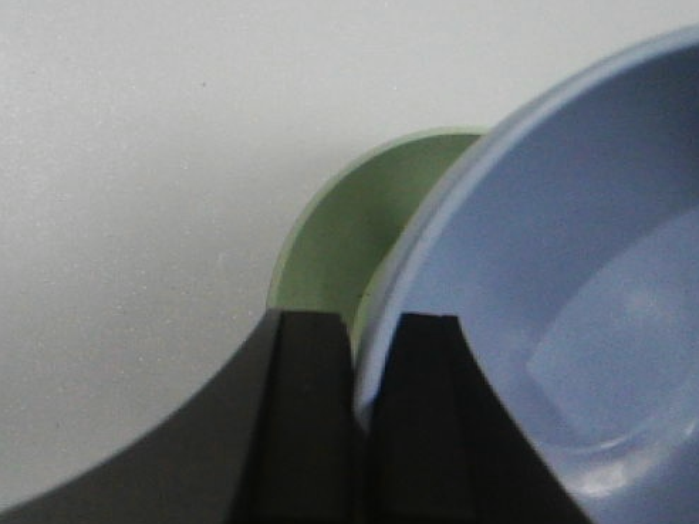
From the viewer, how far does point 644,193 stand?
146 mm

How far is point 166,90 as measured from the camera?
10.71 inches

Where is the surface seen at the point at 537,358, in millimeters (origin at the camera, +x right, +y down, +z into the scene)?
(42, 22, 159)

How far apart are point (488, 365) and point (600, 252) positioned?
0.035 metres

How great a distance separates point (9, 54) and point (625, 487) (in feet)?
0.837

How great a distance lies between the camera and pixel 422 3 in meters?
0.282

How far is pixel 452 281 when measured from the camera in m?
0.142

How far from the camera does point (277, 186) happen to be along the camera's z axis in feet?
0.903

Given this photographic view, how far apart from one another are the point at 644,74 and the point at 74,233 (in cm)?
21.6

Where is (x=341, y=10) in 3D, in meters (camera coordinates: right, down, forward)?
(-0.003, -0.103, 0.278)

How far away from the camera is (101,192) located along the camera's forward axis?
270mm

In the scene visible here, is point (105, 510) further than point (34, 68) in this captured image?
No

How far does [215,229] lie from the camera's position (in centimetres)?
27.3

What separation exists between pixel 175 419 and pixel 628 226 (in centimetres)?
10.8

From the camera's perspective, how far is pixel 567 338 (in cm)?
15.9

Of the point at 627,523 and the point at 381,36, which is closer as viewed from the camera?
the point at 627,523

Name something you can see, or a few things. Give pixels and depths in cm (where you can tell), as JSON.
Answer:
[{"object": "green bowl", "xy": [362, 223]}, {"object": "blue bowl", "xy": [632, 324], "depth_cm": 15.9}]
